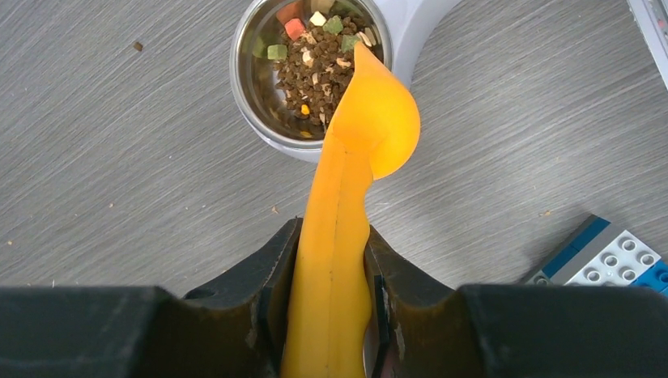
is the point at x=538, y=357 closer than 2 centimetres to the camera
No.
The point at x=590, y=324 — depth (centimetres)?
3.2 centimetres.
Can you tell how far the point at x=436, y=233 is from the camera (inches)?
12.9 inches.
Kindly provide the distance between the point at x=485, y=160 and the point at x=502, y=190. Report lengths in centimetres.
3.1 centimetres.
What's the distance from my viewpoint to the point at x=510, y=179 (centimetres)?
30.7 centimetres.
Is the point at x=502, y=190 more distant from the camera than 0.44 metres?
No.
